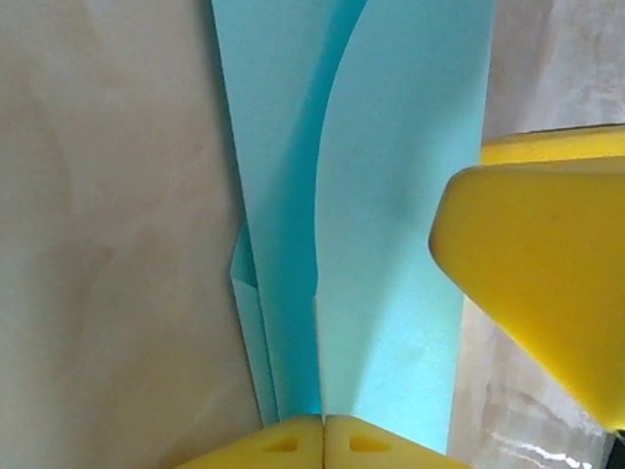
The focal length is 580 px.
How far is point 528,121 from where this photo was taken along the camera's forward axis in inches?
6.81

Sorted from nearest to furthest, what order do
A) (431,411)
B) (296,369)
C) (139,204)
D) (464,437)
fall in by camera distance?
(139,204)
(296,369)
(431,411)
(464,437)

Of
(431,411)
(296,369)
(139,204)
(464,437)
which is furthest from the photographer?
(464,437)

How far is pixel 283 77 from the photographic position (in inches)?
3.28

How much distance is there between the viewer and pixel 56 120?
6.1 centimetres

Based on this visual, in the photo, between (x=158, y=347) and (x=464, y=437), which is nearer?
(x=158, y=347)

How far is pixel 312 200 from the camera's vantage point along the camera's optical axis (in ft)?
0.29

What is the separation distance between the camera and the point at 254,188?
0.08 metres

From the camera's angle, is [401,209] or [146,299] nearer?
[146,299]

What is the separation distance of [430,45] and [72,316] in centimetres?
7.5

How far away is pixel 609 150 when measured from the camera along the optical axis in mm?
119

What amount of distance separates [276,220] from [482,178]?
0.03 meters

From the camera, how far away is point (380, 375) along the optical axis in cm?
10.6

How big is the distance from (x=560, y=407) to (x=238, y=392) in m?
0.20

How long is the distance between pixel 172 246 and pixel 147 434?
0.082 feet

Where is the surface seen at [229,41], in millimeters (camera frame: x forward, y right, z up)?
(77, -11, 26)

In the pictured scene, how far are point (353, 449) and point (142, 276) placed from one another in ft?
0.12

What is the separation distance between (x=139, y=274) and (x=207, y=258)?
1.1 cm

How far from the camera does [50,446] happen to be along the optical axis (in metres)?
0.06

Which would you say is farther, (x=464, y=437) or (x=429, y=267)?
(x=464, y=437)

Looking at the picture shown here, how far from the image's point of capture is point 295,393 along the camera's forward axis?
0.304 feet

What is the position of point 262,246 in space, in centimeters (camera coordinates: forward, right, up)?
(8.5, -0.7, -0.2)

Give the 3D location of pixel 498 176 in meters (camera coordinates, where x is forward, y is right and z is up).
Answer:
(0.080, 0.026, 0.008)
